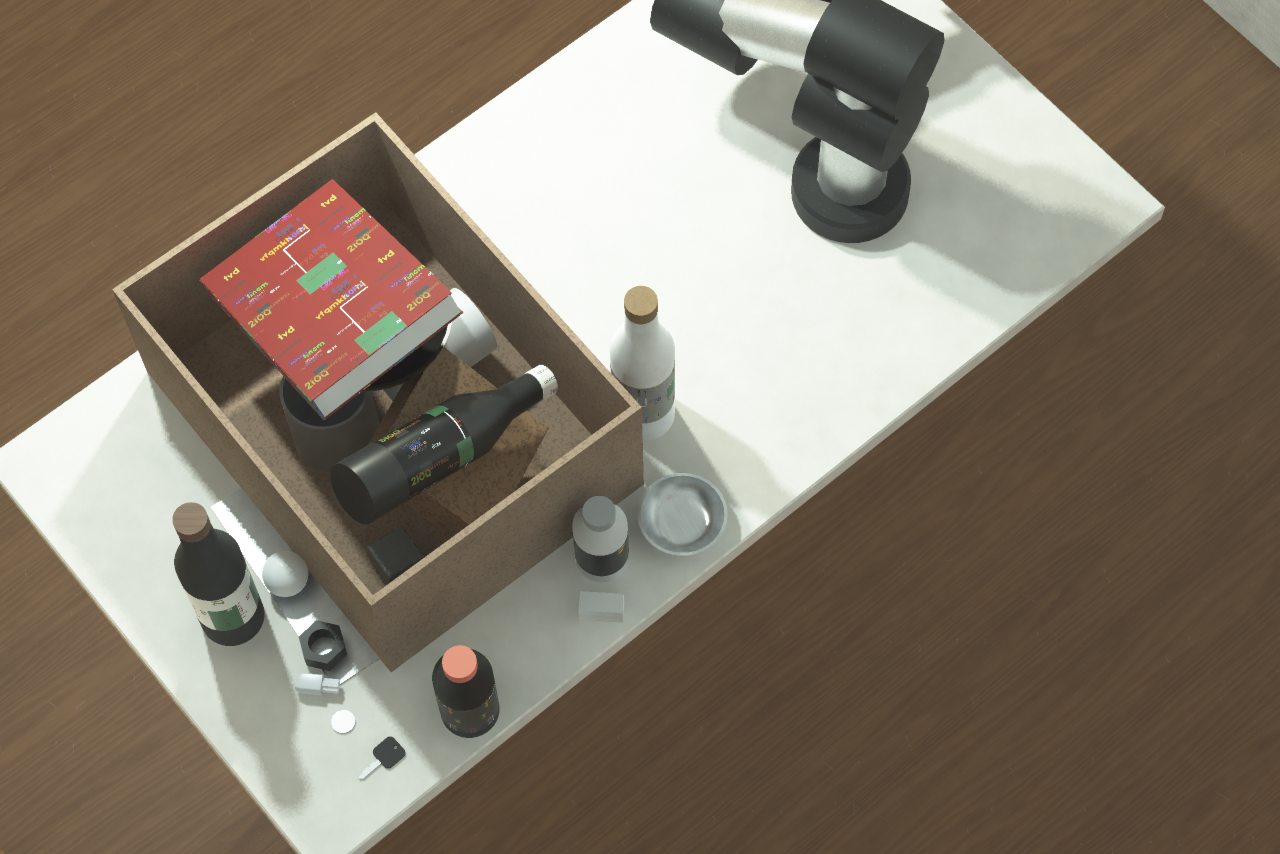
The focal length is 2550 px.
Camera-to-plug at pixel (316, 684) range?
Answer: Estimated at 2.33 m.
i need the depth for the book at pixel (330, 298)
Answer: Approximately 2.29 m.
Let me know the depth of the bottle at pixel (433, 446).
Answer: I'd say 2.24 m.
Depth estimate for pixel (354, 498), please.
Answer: 2.22 m, roughly.
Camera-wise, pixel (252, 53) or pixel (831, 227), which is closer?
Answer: Pixel (831, 227), it seems.
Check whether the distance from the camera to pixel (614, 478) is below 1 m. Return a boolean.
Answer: False
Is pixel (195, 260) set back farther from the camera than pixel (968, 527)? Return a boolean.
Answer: False
